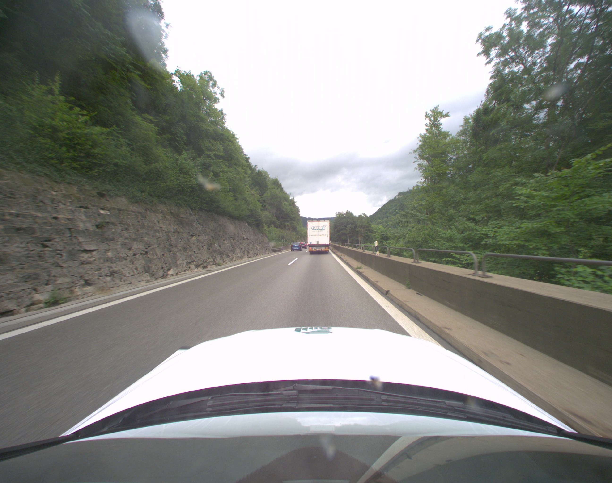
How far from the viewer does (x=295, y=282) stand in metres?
8.49

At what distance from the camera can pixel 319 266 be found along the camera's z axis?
46.6ft

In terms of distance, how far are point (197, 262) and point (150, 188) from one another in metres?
4.39

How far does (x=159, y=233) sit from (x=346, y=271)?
909 cm

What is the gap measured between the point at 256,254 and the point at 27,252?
19.2 meters

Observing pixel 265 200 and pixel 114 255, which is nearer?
pixel 114 255

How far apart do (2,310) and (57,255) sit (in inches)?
71.7

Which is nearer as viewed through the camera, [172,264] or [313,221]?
[172,264]

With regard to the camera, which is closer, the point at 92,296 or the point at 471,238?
the point at 92,296

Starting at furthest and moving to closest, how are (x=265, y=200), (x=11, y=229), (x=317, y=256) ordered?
1. (x=265, y=200)
2. (x=317, y=256)
3. (x=11, y=229)

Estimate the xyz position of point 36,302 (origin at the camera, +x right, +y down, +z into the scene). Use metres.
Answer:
(-6.51, 1.47, 5.45)

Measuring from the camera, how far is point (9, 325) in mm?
4338

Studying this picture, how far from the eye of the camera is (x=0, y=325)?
14.5ft

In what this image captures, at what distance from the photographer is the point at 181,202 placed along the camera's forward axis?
44.0 ft

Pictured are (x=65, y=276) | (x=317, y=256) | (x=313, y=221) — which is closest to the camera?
(x=65, y=276)

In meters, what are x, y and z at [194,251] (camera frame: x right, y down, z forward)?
(-6.62, 0.66, 13.12)

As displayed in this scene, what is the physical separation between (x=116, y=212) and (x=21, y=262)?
3699 millimetres

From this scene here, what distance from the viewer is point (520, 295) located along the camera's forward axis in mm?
2965

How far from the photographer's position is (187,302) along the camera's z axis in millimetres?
5845

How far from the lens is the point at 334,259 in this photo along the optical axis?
1936 cm

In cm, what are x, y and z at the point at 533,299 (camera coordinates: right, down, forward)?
(268, 70, 276)

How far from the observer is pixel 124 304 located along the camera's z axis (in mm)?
5862

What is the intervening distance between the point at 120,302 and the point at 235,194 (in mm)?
20820
